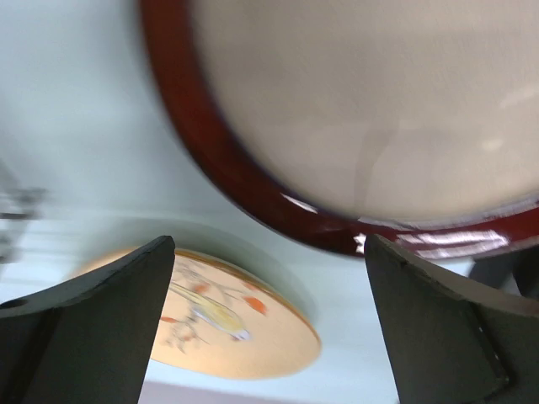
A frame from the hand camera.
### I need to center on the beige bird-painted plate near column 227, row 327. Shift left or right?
Left.

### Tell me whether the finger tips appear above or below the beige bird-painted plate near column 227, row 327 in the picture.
Above.

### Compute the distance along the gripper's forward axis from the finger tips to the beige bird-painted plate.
1.4cm.

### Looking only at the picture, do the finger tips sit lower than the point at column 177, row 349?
No.

